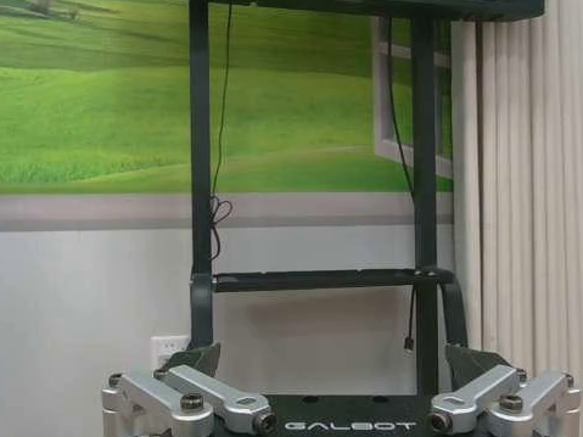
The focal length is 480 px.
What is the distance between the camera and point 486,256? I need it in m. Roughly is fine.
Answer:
1.10 m
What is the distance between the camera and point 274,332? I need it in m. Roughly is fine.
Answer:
1.18 m
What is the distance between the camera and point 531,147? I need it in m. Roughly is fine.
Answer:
1.14 m
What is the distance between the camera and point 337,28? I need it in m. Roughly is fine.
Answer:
1.22 m
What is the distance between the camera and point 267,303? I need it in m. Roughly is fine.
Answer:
1.18 m
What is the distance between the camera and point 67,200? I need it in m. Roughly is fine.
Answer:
1.13 m
